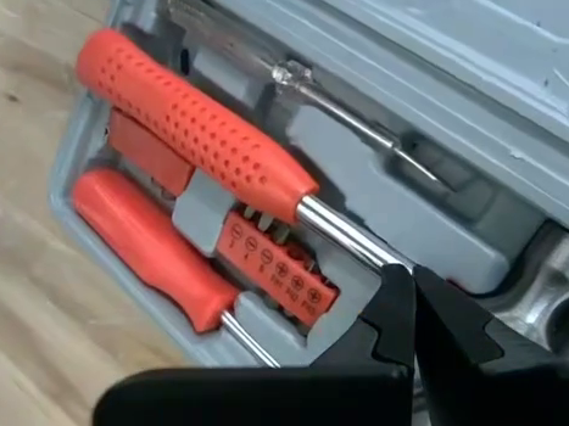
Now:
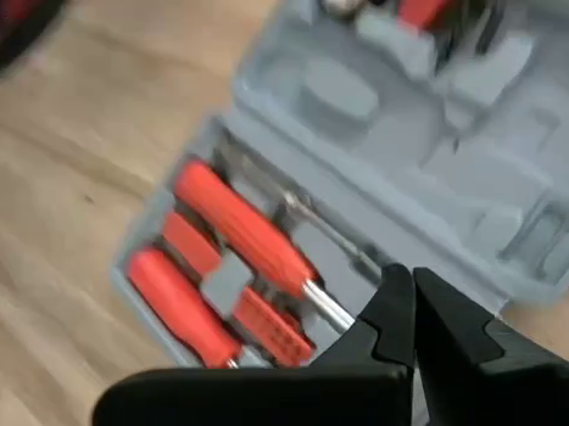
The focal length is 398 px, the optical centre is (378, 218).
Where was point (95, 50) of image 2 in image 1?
out of view
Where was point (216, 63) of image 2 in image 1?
out of view
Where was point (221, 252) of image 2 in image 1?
[177, 160]
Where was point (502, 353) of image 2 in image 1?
on the gripper
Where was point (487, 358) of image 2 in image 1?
on the gripper
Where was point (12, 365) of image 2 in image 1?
out of view
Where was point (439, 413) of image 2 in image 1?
on the gripper
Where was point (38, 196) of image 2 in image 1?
out of view
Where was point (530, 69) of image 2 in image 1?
out of view
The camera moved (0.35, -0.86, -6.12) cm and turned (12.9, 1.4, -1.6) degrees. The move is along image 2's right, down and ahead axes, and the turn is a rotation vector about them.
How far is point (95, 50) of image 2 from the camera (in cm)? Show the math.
Match in image 1: out of view, so can't triangulate
Estimated depth ≈ 30.8 cm
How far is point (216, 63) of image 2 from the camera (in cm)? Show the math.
Match in image 1: out of view, so can't triangulate
Estimated depth ≈ 26.2 cm
